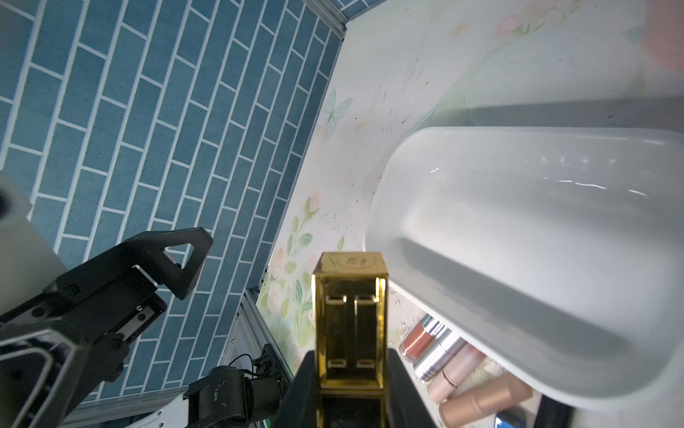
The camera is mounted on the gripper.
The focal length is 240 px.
**Question:** Please report the distance between the lens and the spot at (x=369, y=184). Give it in cm. Round it. Tell me briefly.
**Answer:** The spot at (x=369, y=184) sits about 41 cm away.

**Question:** Please report the distance between the lens and the spot at (x=120, y=131). Give it in cm. Round it. Tell me briefly.
**Answer:** The spot at (x=120, y=131) sits about 46 cm away.

**Question:** Please report the distance between the lens and the spot at (x=480, y=402). Give it in cm. Round it. Tell me briefly.
**Answer:** The spot at (x=480, y=402) sits about 22 cm away.

**Question:** Please report the distance between the lens and the spot at (x=261, y=157). Give it in cm. Round it. Tell me briefly.
**Answer:** The spot at (x=261, y=157) sits about 63 cm away.

**Question:** Please report the distance between the lens and the spot at (x=163, y=23). Give it in cm. Round it. Tell me briefly.
**Answer:** The spot at (x=163, y=23) sits about 45 cm away.

